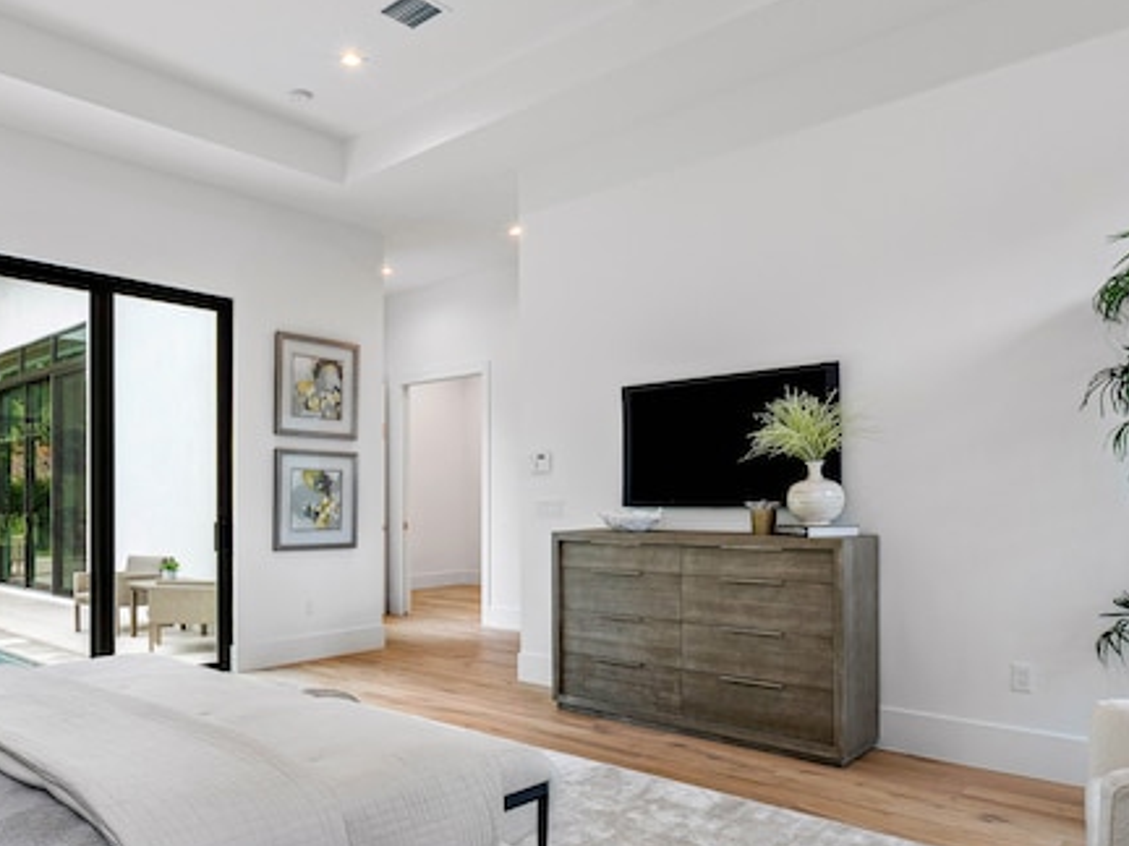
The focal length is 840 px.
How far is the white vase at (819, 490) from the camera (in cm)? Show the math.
Edges: (815, 460), (815, 526)
Real span ~ 29.8 cm
Span in pixels = 526 - 460 = 66 px
Depth = focal length * real span / span in pixels = 840 * 29.8 / 66 = 379.3 cm
